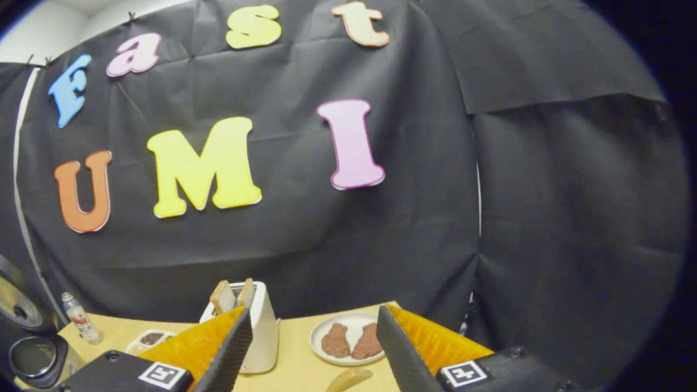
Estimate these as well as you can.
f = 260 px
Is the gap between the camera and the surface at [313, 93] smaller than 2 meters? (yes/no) Yes
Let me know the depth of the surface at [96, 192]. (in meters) Approx. 0.54 meters
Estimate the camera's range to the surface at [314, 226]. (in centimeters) Approx. 73 centimeters
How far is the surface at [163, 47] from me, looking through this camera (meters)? Approx. 0.60 meters
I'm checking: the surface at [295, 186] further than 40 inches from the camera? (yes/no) No
